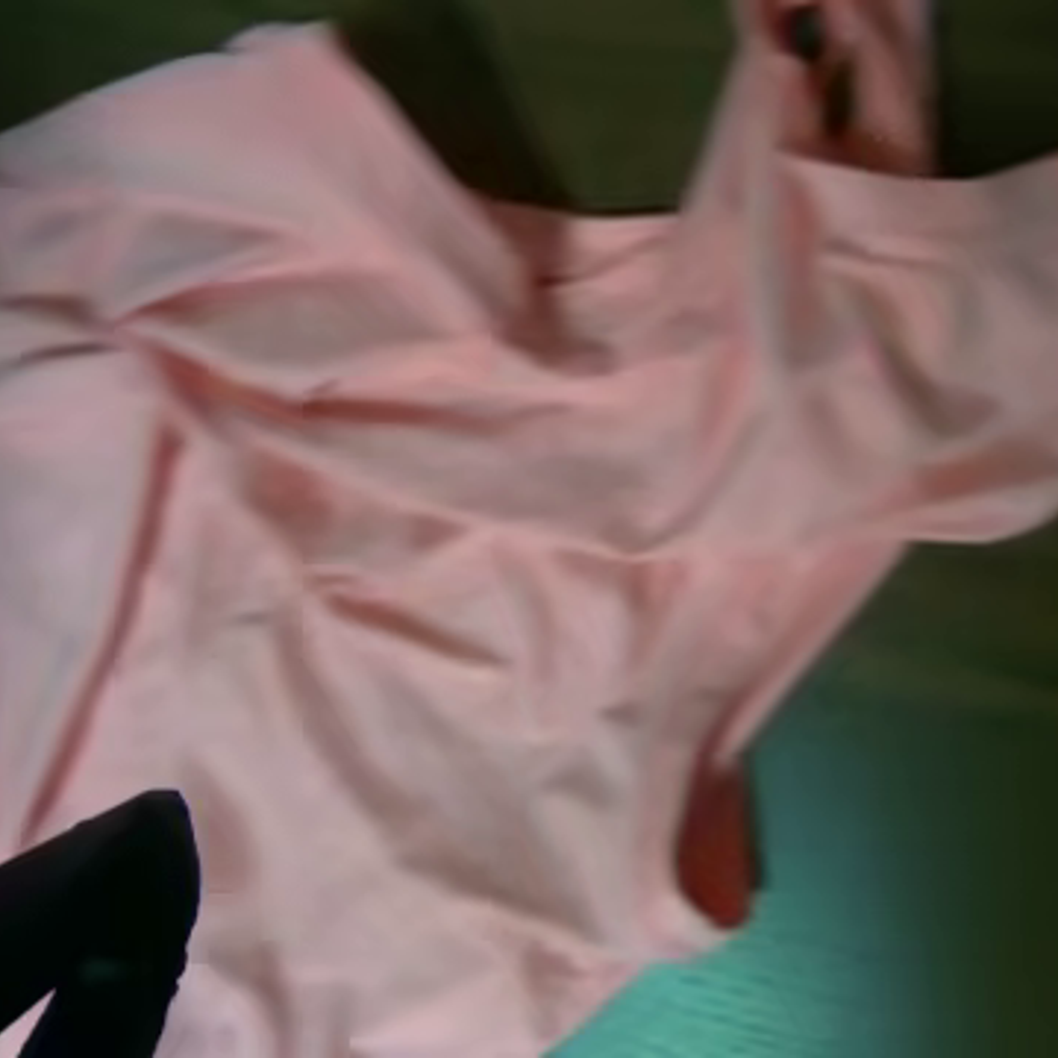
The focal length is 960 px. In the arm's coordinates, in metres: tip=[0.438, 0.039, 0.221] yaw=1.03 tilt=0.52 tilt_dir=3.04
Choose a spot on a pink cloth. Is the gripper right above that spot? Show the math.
Pink cloth: pixel (357, 498)
Where the gripper would land: (835, 655)
Error right in the picture ~ -0.180 m
Error up in the picture ~ 0.055 m
Picture right, in the arm's axes = (cos(yaw), sin(yaw)) = (cos(1.03), sin(1.03)) = (0.515, 0.857)
Picture up, in the arm's axes = (-sin(yaw), cos(yaw)) = (-0.857, 0.515)
Move = error right * picture right + error up * picture up = -0.180 * (0.515, 0.857) + 0.055 * (-0.857, 0.515) = (-0.140, -0.126) m
Goal = tip + move = (0.438, 0.039) + (-0.140, -0.126) = (0.298, -0.087) m
Distance to move = sqrt((-0.140)**2 + (-0.126)**2) = 0.188 m
Lined up (within 0.02 m)? 0.188 >= 0.02, so no
